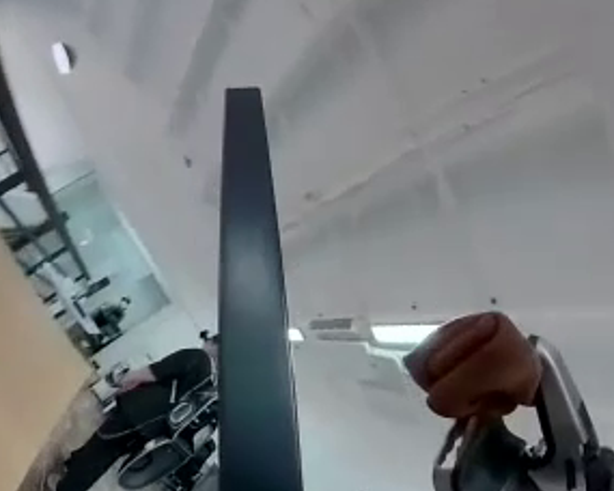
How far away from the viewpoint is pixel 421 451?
3.30 m

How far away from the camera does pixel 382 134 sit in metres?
3.21

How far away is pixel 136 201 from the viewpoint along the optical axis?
628.0cm

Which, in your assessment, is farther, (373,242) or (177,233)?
(177,233)

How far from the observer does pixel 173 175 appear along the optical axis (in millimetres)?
6550

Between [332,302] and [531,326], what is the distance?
8.653 ft

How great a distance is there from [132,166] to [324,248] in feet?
14.63

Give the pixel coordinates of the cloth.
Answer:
(483, 362)

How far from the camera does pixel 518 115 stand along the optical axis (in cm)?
221.2

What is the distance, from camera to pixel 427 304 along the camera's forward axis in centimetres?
349.2

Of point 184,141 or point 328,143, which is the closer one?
point 328,143

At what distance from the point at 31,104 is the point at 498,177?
7899 millimetres

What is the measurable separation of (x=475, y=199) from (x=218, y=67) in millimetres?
3734

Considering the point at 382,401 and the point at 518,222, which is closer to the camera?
the point at 518,222

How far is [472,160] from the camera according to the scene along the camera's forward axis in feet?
8.54

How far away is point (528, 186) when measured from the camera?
7.749 ft

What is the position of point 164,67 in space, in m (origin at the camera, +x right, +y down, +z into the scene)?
(-2.285, -3.201, 5.421)

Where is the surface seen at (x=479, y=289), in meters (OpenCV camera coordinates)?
(1.624, 0.335, 2.975)
